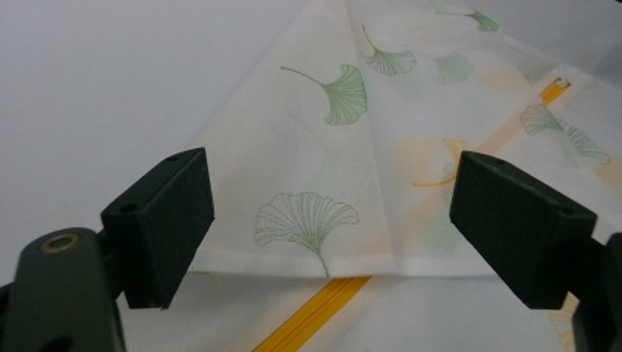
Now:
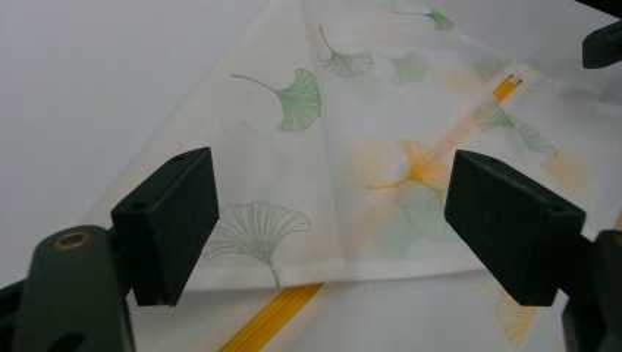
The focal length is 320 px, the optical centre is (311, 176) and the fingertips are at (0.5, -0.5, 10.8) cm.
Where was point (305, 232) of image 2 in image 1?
[354, 224]
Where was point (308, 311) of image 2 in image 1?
[356, 303]
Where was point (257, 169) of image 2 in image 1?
[305, 160]
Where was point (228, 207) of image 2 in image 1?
[278, 196]
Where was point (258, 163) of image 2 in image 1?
[307, 155]
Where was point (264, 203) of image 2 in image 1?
[313, 193]
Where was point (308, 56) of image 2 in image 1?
[353, 52]
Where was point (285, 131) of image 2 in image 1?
[332, 124]
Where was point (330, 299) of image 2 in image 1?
[379, 293]
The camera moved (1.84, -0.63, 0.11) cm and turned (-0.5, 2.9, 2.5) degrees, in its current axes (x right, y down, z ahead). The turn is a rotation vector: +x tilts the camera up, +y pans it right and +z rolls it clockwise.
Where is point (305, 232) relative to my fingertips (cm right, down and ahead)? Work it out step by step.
In image 1: (354, 224)
Lens distortion: small
Corrected for the turn = (354, 224) rotated by (0.5, -2.9, -2.5) degrees = (340, 219)
Parallax in x = 340 - 305 = 35 px
Pixels from centre = 340 - 311 = 29 px
Depth = (focal length * move right - pixels from centre * move ahead) / parallax = (320 * 1.84 - 29 * 0.11) / 35 = (588.8 - 3.19) / 35 = 585.61 / 35 = 16.7 cm
Right of the camera = (x - centre x) * depth / focal length = (305 - 311) * 16.7 / 320 = -0.3 cm
Down from the camera = (y - centre y) * depth / focal length = (232 - 176) * 16.7 / 320 = 2.9 cm
Offset = (right, down, depth) - fingertips = (-0.3, 2.9, 16.7) - (0.5, -0.5, 10.8) = (-0.8, 3.4, 5.9) cm
Is that point where the fingertips would close? no
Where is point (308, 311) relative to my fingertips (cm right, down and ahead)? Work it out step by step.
In image 1: (356, 303)
Lens distortion: small
Corrected for the turn = (356, 303) rotated by (0.5, -2.9, -2.5) degrees = (345, 297)
Parallax in x = 345 - 308 = 37 px
Pixels from centre = 345 - 311 = 34 px
Depth = (focal length * move right - pixels from centre * move ahead) / parallax = (320 * 1.84 - 34 * 0.11) / 37 = (588.8 - 3.74) / 37 = 585.06 / 37 = 15.8 cm
Right of the camera = (x - centre x) * depth / focal length = (308 - 311) * 15.8 / 320 = -0.1 cm
Down from the camera = (y - centre y) * depth / focal length = (311 - 176) * 15.8 / 320 = 6.7 cm
Offset = (right, down, depth) - fingertips = (-0.1, 6.7, 15.8) - (0.5, -0.5, 10.8) = (-0.6, 7.2, 5.0) cm
Is that point where the fingertips would close? no
